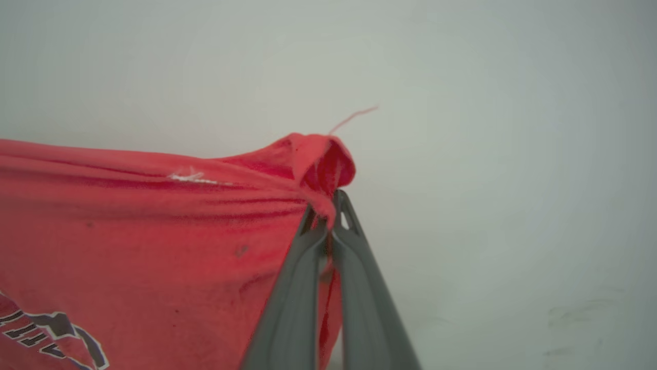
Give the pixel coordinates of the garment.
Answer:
(154, 232)

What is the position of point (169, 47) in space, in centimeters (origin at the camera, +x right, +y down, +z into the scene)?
(-20.3, -17.3, 31.4)

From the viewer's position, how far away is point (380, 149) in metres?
0.30

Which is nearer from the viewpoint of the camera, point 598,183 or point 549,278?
point 598,183

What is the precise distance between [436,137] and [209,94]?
0.29 meters

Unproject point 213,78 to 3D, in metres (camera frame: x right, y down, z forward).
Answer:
(-0.148, -0.135, 0.324)

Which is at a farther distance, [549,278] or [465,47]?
[549,278]

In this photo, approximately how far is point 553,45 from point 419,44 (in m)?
0.15

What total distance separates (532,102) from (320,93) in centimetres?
25.0

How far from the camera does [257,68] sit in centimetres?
31.6

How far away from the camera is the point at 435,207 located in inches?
11.87

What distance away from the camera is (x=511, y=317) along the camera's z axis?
0.36 meters

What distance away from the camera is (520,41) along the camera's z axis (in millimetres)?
271

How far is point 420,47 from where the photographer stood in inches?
11.31

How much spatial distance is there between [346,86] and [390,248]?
21.4cm

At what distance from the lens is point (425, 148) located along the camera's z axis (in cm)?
29.1

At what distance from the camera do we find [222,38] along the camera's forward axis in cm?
30.7

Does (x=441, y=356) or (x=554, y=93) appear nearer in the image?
(x=554, y=93)
